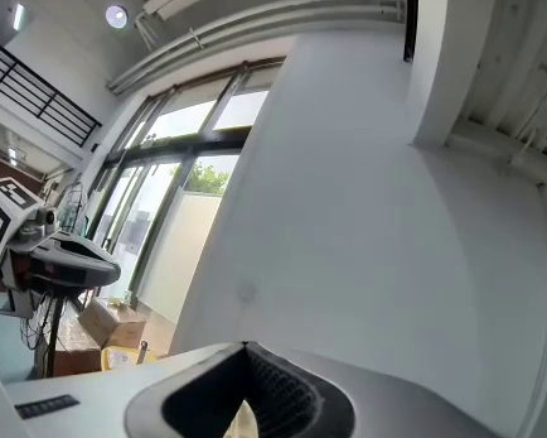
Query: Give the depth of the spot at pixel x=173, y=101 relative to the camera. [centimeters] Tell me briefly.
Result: I'd say 294.4 cm.
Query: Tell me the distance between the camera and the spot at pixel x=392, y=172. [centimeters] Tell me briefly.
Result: 102.0 cm or so.
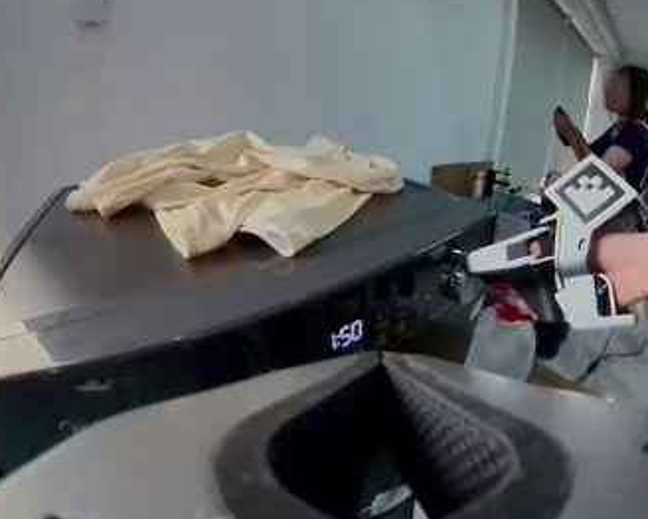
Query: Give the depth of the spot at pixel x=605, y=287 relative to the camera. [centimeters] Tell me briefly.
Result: I'd say 19.8 cm.
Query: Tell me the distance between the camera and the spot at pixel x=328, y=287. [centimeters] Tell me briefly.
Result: 23.2 cm or so.
